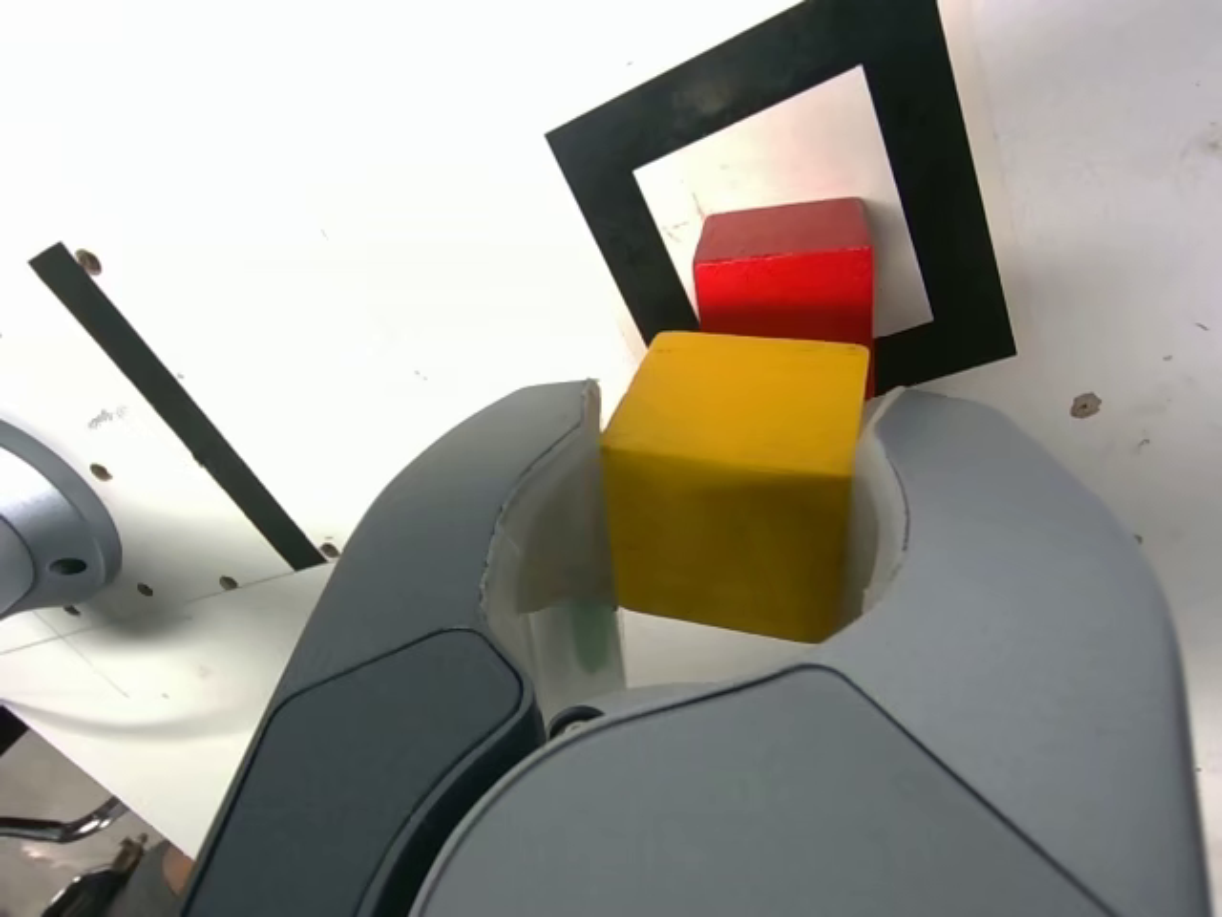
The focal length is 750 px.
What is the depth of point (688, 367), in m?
0.14
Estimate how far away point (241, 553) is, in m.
0.32
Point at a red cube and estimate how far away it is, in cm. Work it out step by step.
Pixel: (781, 268)
Opposite edges: (694, 272), (873, 272)
Size in pixels = 873 − 694 = 179 px
True size ≈ 3.9 cm
Depth = focal length × true size / size in pixels = 750 × 3.9 / 179 = 16.3 cm
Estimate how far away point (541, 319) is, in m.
0.23
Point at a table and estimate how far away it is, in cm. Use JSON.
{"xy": [344, 132], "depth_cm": 21.0}
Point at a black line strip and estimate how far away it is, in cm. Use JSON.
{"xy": [163, 402], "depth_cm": 28.2}
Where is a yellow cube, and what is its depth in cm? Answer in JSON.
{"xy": [730, 476], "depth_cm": 11.3}
